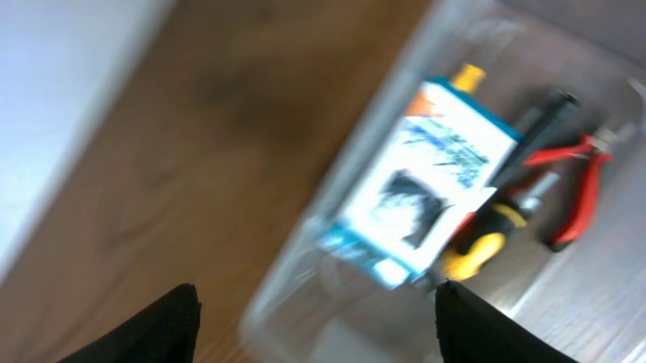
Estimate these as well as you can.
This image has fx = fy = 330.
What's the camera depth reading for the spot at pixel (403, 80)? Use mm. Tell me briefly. 291 millimeters from the camera.
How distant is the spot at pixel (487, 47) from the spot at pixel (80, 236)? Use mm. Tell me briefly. Best guess: 471 millimeters.
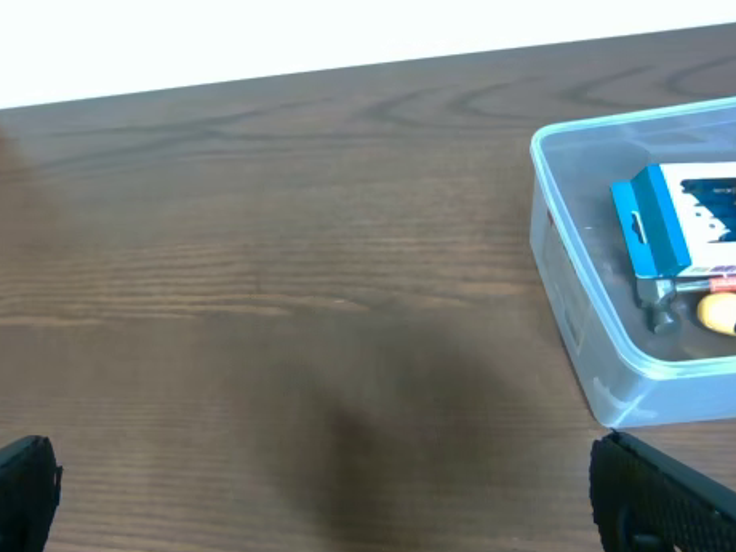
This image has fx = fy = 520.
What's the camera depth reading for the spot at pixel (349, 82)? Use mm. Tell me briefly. 590 millimeters from the camera.
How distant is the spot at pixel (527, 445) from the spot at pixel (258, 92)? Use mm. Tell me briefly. Best guess: 479 millimeters.
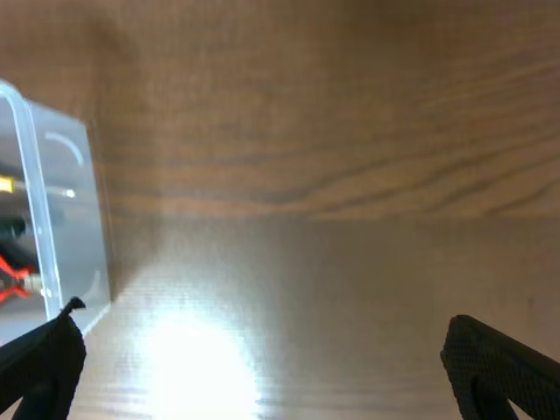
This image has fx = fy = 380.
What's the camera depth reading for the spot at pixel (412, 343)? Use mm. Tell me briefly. 321 millimeters from the camera.
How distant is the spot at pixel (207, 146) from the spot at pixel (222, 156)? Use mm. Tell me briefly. Best guess: 15 millimeters.
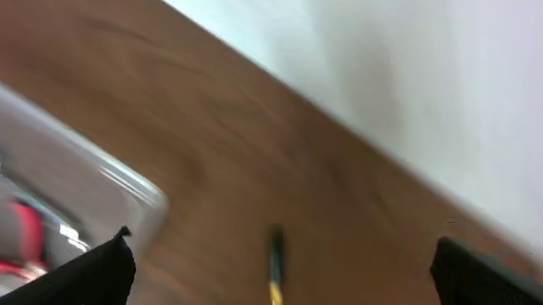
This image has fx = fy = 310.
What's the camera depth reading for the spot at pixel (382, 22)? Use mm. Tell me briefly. 331 millimeters from the camera.
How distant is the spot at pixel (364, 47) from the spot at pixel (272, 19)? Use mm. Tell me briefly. Best guess: 125 millimeters.
